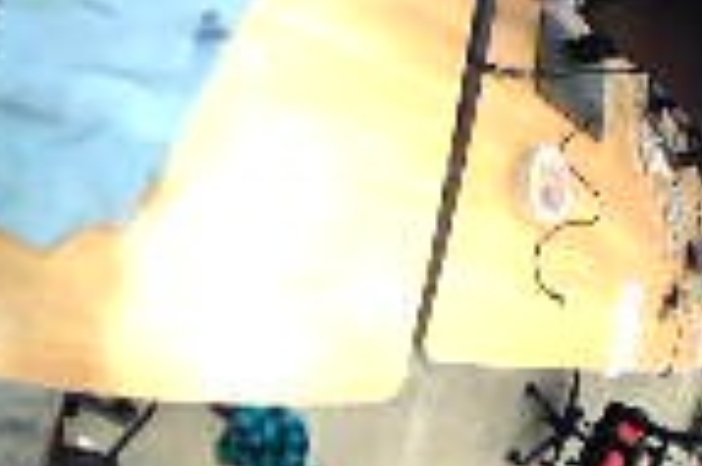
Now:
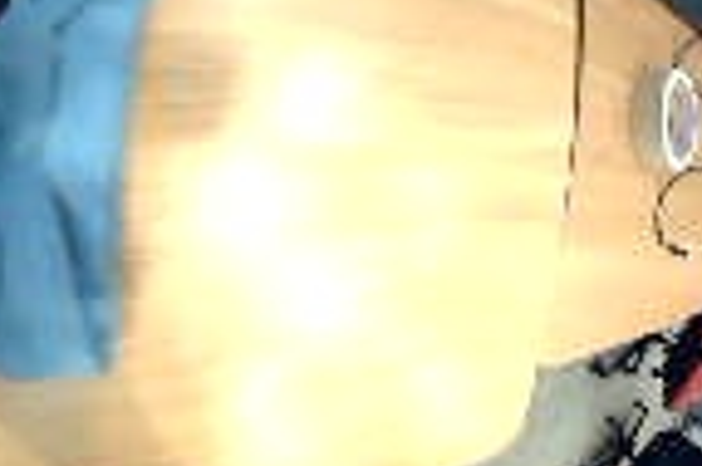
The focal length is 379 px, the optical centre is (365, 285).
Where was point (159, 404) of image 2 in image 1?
[151, 252]
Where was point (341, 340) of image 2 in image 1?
[276, 247]
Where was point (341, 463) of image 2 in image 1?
[258, 352]
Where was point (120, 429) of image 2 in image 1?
[117, 262]
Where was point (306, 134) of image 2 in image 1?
[283, 121]
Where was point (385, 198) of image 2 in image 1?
[319, 168]
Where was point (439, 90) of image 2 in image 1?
[360, 119]
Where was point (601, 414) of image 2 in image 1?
out of view
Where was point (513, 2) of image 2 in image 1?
[413, 81]
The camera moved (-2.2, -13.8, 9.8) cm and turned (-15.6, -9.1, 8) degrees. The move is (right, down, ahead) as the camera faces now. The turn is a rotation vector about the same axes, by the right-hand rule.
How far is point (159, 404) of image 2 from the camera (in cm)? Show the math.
Match in image 1: (151, 252)
Lens distortion: too large to triangulate
Depth by eye: about 17.2 cm
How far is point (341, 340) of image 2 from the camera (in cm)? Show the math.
Match in image 1: (276, 247)
Lens distortion: small
With the camera's turn undone = (276, 247) rotated by (15.6, 9.1, -8) degrees = (322, 149)
Parallax in y = 149 - 340 = -191 px
Pixels from centre = 149 - 285 = -136 px
Depth = (focal length * move down - pixels from centre * move ahead) / parallax = (379 * (-13.8) - (-136) * 9.8) / (-191) = (-5230.2 - (-1332.8)) / (-191) = -3897.4 / (-191) = 20.4 cm
